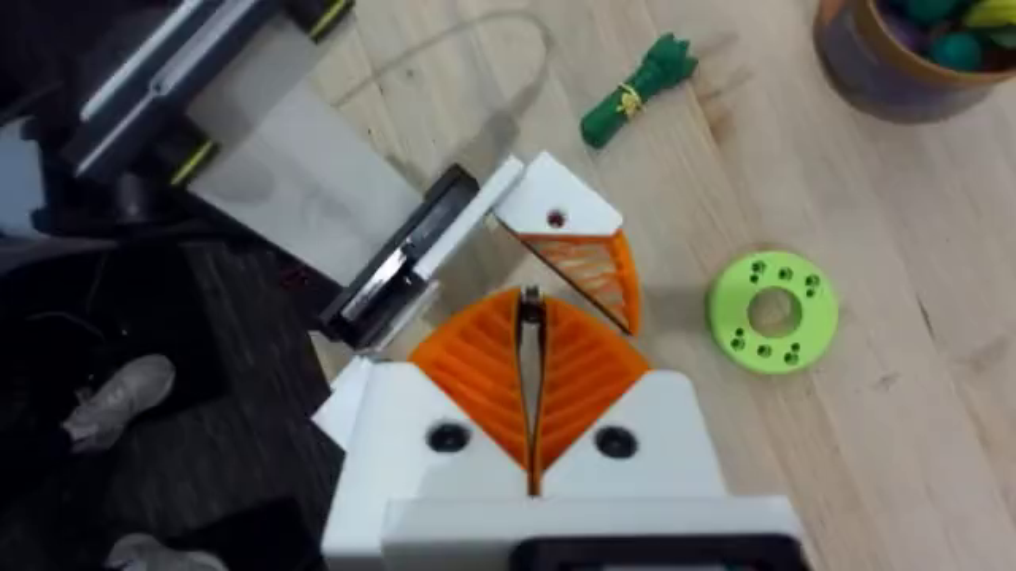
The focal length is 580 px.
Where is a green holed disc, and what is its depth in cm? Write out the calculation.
Location: (770, 356)
Endpoints: (708, 312), (837, 312)
Size in the image = 837 - 708 = 129 px
Real size ~ 8.9 cm
Depth = focal length * real size / size in the image = 580 * 8.9 / 129 = 40.0 cm
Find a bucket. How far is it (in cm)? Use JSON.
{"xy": [900, 88], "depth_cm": 37.4}
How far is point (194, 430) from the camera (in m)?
1.457
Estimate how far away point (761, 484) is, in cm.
43.8
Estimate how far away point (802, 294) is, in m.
0.415
